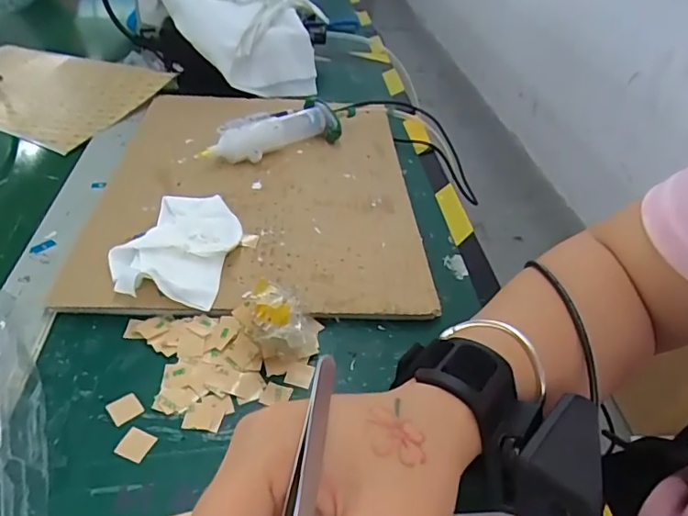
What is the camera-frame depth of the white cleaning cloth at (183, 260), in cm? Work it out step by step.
Opposite edges: (108, 251), (231, 251)
Physical size across the view ≈ 8.6 cm
Size in pixels = 231 - 108 = 123 px
Focal length ≈ 520 px
Depth = focal length × physical size / size in pixels = 520 × 8.6 / 123 = 36.4 cm
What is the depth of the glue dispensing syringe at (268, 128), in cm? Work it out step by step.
Opposite edges: (196, 157), (340, 123)
Physical size across the view ≈ 13.7 cm
Size in pixels = √((340 - 196)² + (157 - 123)²) = 148 px
Depth = focal length × physical size / size in pixels = 520 × 13.7 / 148 = 48.1 cm
